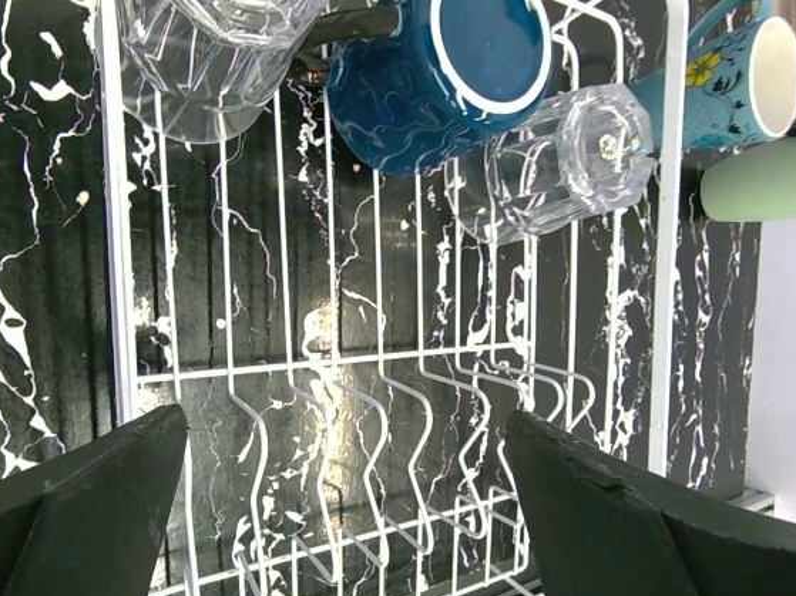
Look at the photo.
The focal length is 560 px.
Taking error as where the robot ended minus where it should be, in image x increasing rightward: if it should be at the light blue mug at x=744, y=77 but ended at the dark navy mug at x=417, y=96, is the error negative or positive?
Answer:
negative
If I exchange the positions of the dark navy mug at x=417, y=96 and the light blue mug at x=744, y=77, which way does the light blue mug at x=744, y=77 travel in this photo, left or right?
Answer:
left
